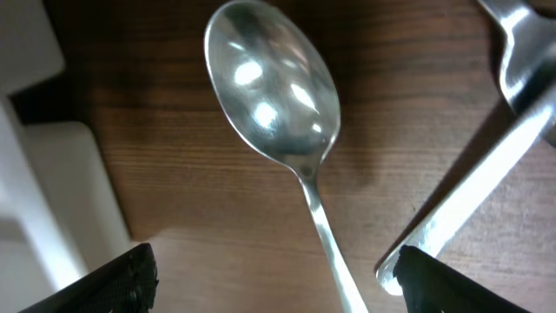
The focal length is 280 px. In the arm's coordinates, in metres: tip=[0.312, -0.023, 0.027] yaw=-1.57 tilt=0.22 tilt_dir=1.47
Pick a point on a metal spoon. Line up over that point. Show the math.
Metal spoon: pixel (527, 87)
Where the gripper would land: (293, 202)
Gap right in the picture ≈ 0.075 m
Gap up in the picture ≈ 0.055 m
Picture right, in the arm's axes = (cos(yaw), sin(yaw)) = (cos(-1.57), sin(-1.57)) = (0.001, -1.000)
Picture up, in the arm's axes = (-sin(yaw), cos(yaw)) = (1.000, 0.001)
Move = gap right · picture right + gap up · picture up = 0.075 · (0.001, -1.000) + 0.055 · (1.000, 0.001) = (0.055, -0.075) m
Target = tip + move = (0.312, -0.023) + (0.055, -0.075) = (0.367, -0.098) m
Distance to move = √(0.055² + (-0.075)²) = 0.093 m
Lined up to begin with (within 0.02 m)? 0.093 ≥ 0.02, so no
